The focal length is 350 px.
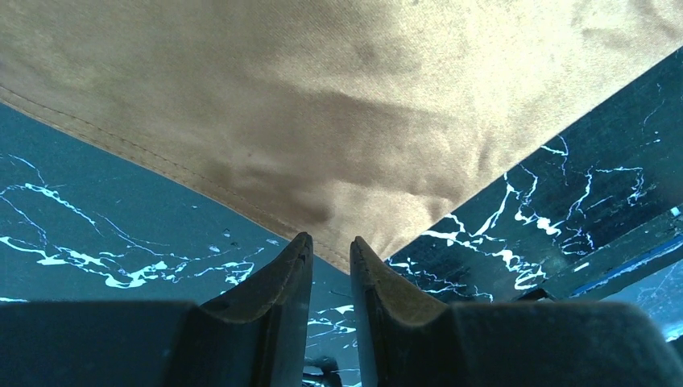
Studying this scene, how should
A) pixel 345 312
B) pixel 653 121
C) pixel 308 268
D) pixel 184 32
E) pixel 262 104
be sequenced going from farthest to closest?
pixel 345 312, pixel 653 121, pixel 308 268, pixel 262 104, pixel 184 32

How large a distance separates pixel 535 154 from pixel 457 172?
1.75 inches

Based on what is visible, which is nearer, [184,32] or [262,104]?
[184,32]

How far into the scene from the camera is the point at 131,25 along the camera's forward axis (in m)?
0.097

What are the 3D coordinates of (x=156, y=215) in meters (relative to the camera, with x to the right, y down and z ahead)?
(-0.076, 0.008, 0.147)

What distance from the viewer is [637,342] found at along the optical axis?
3.1 centimetres

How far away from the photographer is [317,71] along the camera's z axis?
4.65 inches

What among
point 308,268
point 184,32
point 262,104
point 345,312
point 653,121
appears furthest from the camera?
point 345,312

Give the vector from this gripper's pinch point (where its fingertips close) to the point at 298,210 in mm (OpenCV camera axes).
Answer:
(-15, -11, 14)

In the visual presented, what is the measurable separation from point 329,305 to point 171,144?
156 mm

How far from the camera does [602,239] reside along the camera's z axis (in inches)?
10.42

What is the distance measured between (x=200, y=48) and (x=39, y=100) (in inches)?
2.01

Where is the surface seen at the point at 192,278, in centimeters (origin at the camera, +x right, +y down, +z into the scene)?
(-7.5, 4.3, 18.2)

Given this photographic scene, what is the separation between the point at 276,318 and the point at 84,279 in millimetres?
145

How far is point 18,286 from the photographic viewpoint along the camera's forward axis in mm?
157

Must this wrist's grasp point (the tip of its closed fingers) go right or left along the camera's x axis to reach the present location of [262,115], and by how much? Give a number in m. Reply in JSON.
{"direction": "left", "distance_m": 0.024}

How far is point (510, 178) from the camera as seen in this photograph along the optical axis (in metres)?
0.185

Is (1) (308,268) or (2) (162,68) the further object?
(1) (308,268)

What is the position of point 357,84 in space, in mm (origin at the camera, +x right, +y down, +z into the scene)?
(8, -40, 124)

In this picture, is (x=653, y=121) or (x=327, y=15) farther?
(x=653, y=121)

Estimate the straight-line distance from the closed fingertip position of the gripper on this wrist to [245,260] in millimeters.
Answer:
57

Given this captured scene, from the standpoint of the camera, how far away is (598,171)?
199mm

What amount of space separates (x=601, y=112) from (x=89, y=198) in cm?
22.9

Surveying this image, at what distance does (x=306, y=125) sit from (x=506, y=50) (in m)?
0.079

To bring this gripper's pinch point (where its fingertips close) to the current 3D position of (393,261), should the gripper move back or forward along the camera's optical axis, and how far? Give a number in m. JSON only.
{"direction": "forward", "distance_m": 0.067}

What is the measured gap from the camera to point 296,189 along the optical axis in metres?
0.154

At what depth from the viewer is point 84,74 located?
0.335 ft
